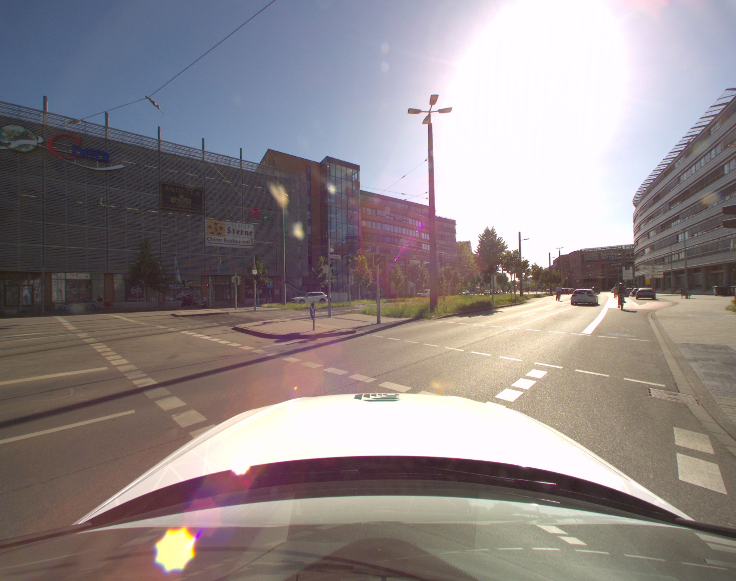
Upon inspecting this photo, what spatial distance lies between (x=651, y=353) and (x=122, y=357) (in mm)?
12420

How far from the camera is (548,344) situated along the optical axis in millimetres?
7594

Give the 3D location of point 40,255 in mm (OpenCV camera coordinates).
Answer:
(-39076, -3855, 32328)

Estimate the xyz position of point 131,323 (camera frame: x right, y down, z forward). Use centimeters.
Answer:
(-1298, 184, 1478)

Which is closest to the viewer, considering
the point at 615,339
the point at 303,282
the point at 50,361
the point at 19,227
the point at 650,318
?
the point at 50,361

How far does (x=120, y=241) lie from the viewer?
119 feet

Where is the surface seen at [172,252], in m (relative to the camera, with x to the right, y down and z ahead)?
(-28.68, -5.15, 39.38)

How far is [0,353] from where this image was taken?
7.19m

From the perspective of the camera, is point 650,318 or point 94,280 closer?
point 650,318

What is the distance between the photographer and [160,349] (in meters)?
7.23

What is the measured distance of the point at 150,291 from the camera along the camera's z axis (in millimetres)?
38390

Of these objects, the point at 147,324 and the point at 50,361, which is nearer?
the point at 50,361

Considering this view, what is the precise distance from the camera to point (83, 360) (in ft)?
20.0

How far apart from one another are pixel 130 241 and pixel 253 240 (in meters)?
15.5

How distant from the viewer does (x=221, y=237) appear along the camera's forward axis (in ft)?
141

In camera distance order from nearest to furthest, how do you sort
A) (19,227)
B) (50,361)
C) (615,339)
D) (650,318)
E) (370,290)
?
(50,361) < (615,339) < (650,318) < (19,227) < (370,290)

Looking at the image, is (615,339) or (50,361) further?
(615,339)

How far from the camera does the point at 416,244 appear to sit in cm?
7799

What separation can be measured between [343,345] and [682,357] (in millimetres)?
7867

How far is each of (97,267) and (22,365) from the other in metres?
40.5

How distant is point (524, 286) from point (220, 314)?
4149 cm

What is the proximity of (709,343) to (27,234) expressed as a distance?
5488 centimetres

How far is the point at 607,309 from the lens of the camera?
19.0 metres
